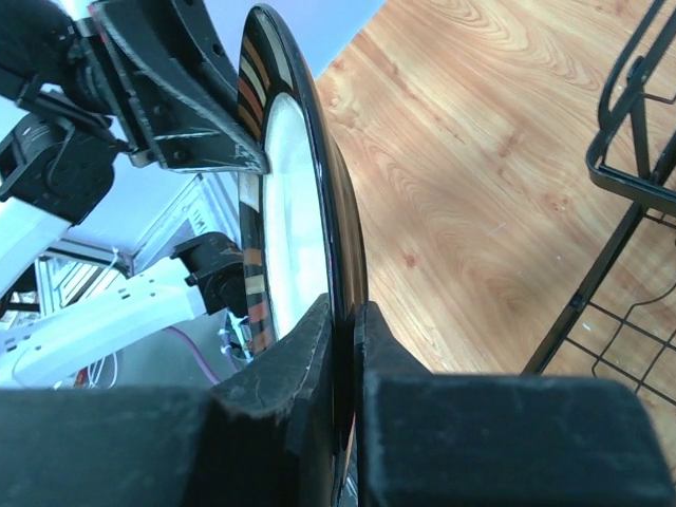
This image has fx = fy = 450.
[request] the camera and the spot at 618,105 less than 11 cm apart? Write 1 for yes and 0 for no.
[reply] 0
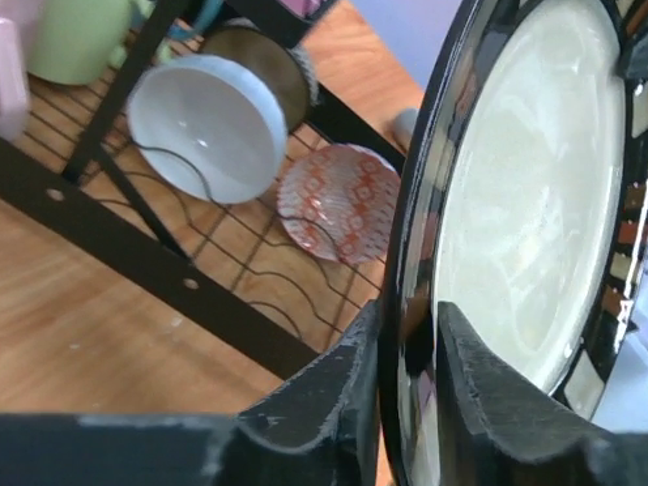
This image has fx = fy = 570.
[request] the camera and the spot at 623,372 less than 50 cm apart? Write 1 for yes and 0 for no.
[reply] 0
